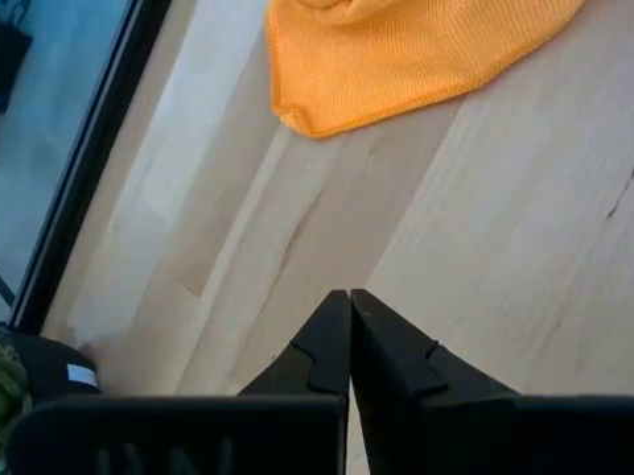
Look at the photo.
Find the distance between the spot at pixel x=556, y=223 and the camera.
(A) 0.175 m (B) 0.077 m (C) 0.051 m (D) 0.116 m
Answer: (A)
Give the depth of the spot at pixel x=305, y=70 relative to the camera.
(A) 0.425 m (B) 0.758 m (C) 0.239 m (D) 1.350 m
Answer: (C)
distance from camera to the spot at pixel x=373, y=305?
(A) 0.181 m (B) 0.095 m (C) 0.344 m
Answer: (B)
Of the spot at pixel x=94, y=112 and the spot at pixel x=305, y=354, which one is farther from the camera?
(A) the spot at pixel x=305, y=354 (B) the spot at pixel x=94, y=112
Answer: (B)
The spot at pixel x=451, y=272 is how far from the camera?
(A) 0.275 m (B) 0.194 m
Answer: (B)
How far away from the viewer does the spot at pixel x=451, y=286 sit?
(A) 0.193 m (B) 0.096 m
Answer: (A)
